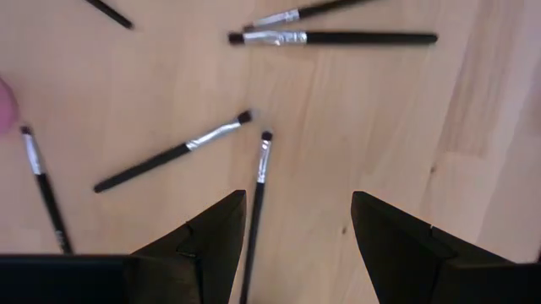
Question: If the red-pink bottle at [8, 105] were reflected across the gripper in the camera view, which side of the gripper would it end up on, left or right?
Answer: right

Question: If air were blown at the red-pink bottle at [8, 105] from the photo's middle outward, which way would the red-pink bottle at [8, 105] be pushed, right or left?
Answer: left

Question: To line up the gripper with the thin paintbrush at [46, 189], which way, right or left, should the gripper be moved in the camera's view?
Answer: left

